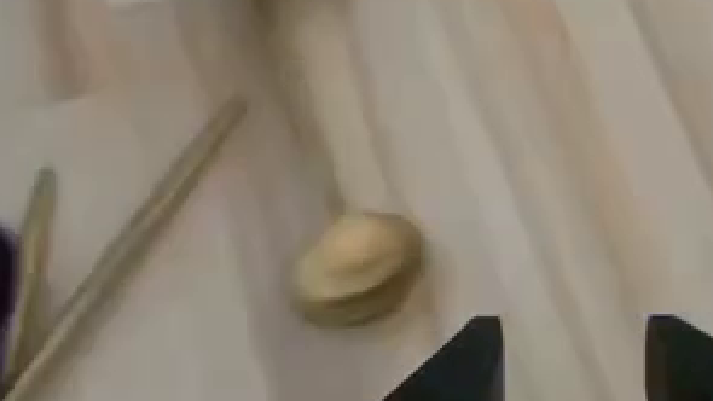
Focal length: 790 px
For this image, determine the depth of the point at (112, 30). ~10.7 in
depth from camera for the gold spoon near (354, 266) ~9.0 in
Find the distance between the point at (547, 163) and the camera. ~9.3 in
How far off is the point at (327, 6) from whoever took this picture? ~10.2 in
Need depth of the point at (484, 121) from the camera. ~9.5 in
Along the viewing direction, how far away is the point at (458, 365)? ~3.4 in
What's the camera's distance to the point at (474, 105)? ~9.6 in
